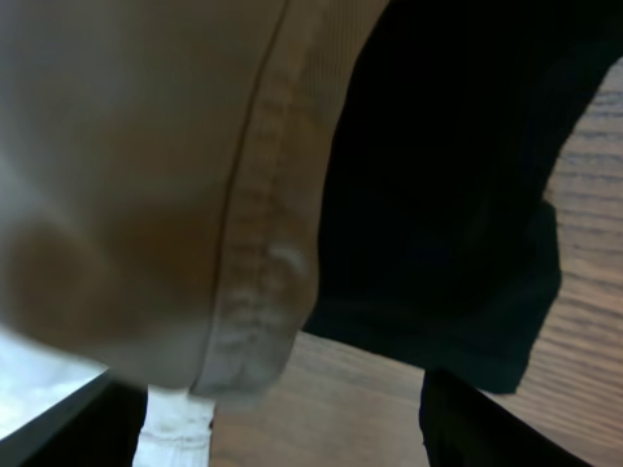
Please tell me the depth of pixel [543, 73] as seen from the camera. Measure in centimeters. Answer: 11 cm.
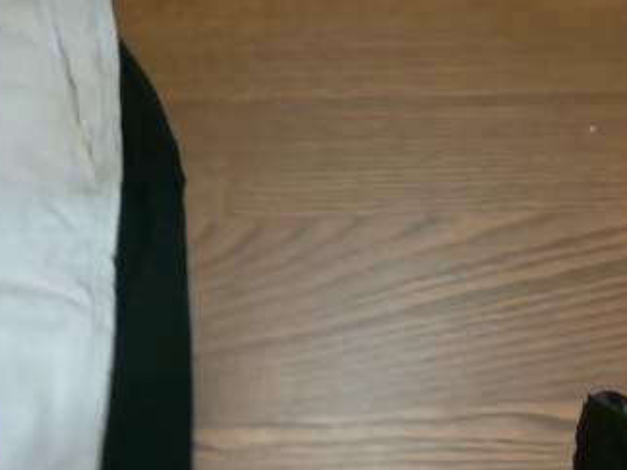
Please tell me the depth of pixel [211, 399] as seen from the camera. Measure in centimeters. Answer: 36 cm.
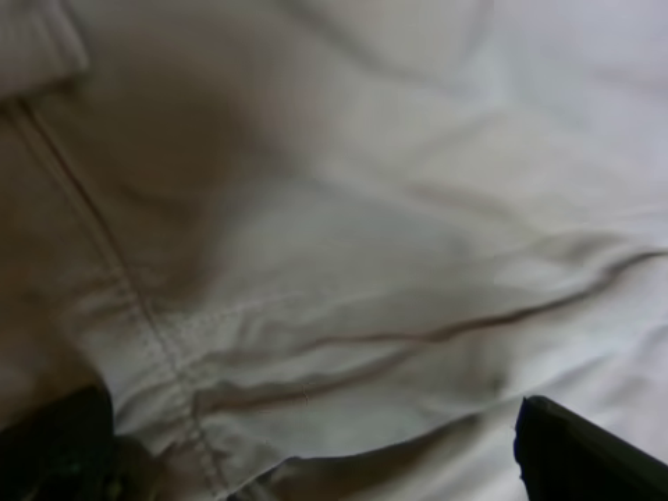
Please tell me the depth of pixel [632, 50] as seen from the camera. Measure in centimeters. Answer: 11 cm.
